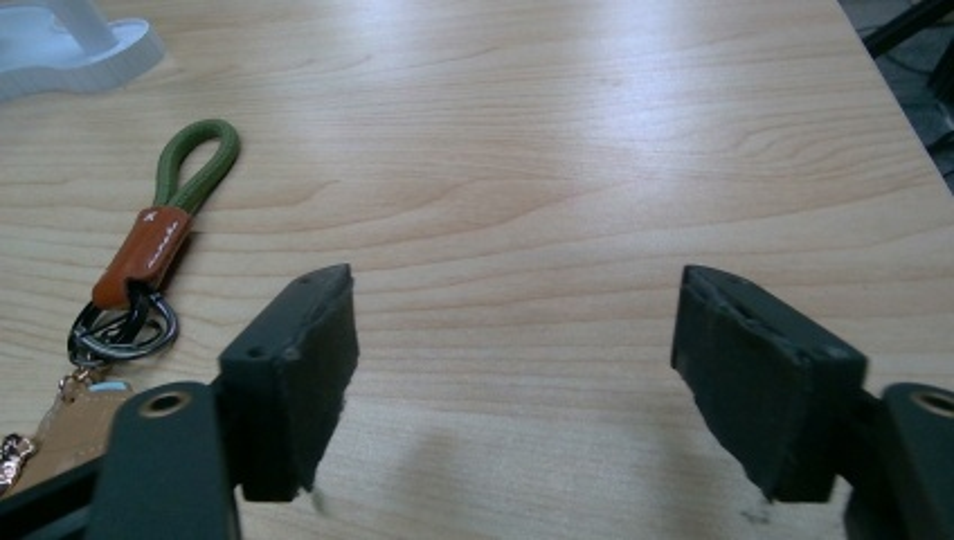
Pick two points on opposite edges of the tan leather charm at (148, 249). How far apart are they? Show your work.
Real span ≈ 4.0 cm
Edge pixels: (111, 310), (174, 208)
Apparent span = sqrt((174 - 111)^2 + (310 - 208)^2) = 120 px
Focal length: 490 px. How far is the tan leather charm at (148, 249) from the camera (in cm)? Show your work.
Depth = focal length * real span / apparent span = 490 * 4.0 / 120 = 16.3 cm
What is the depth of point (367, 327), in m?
0.143
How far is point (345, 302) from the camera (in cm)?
9.0
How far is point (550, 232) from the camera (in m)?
0.155
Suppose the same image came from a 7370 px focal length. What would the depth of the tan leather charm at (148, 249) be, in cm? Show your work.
Depth = focal length * real span / apparent span = 7370 * 4.0 / 120 = 245.7 cm
